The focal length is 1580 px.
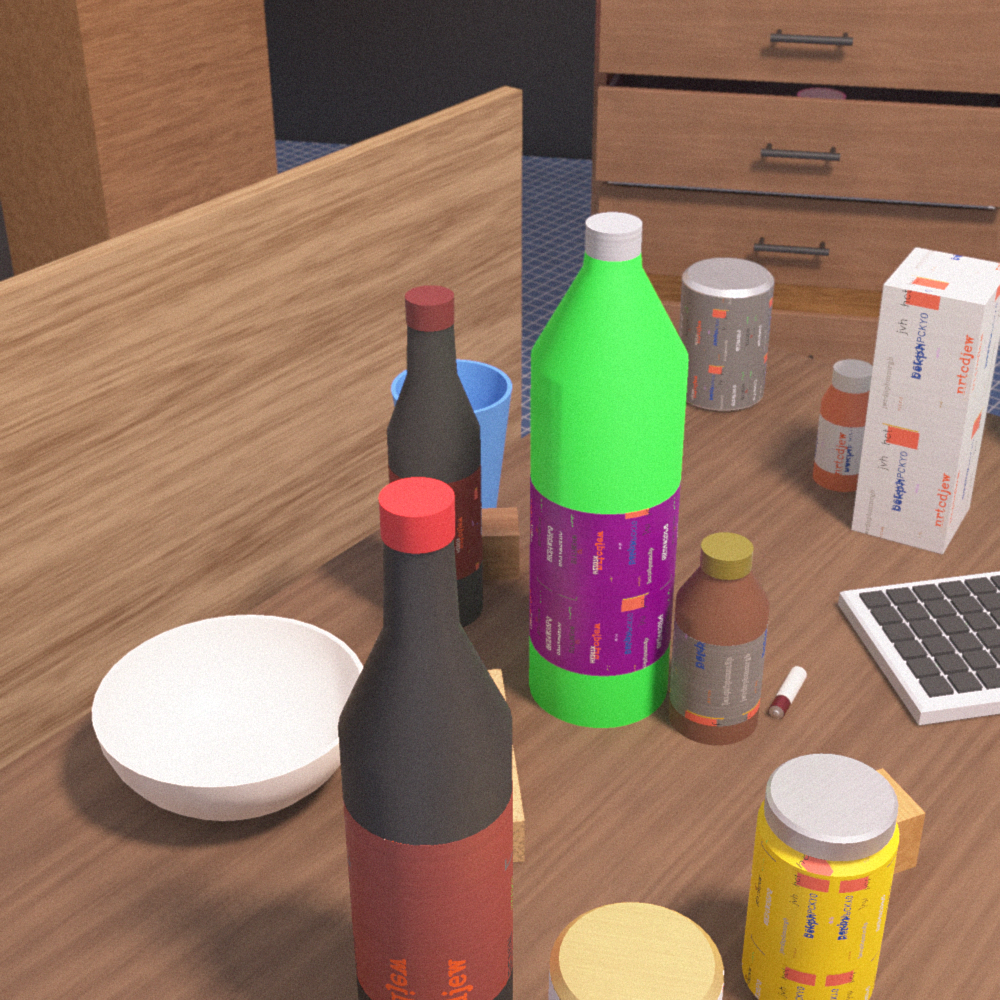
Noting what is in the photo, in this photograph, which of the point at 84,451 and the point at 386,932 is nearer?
the point at 386,932

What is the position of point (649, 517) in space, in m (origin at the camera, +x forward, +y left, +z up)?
(0.898, -0.085, -0.010)

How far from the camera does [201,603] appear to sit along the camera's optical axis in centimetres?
136.9

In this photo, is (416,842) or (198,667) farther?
(198,667)

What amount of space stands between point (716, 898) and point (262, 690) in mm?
308

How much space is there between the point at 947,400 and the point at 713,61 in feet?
3.885

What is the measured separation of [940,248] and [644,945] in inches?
68.92

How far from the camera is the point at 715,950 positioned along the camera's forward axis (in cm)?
67.8

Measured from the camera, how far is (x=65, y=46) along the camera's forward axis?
2.574m

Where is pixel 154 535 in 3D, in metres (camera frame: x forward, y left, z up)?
(1.295, 0.283, -0.029)

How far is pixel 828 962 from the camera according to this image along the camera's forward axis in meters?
0.749

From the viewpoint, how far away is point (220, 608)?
4.563 ft

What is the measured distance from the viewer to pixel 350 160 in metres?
1.336

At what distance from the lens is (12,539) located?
3.863ft

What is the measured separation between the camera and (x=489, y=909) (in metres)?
0.710

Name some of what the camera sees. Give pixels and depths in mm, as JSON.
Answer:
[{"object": "jar", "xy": [820, 880], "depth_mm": 723}]

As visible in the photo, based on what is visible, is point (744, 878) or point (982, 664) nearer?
point (744, 878)

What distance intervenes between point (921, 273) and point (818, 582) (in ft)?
0.730
